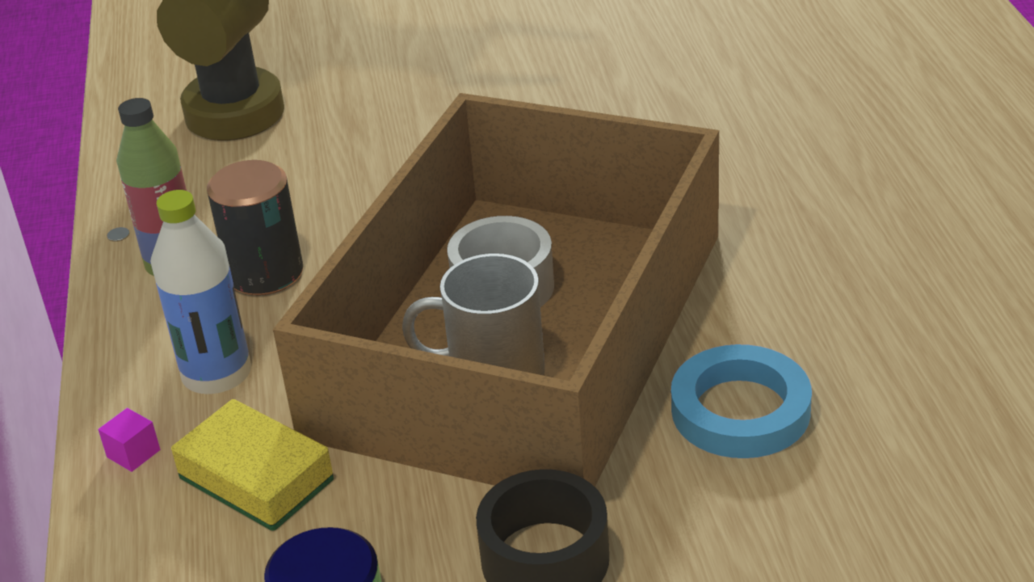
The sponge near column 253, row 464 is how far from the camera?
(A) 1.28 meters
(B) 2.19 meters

(A)

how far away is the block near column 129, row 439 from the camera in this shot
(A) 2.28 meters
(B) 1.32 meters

(B)

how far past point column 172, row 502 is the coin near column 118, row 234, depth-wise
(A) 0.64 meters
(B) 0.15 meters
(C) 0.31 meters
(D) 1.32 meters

(C)

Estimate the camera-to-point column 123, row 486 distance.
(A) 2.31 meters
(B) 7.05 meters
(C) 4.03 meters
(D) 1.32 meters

(D)

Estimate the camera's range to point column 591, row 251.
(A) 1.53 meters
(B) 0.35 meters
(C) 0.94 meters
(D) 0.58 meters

(A)

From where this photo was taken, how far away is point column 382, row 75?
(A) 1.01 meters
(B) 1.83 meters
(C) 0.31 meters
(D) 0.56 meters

(B)

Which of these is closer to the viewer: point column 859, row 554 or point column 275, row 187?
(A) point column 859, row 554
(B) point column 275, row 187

(A)

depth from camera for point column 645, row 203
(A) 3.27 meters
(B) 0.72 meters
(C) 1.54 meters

(C)

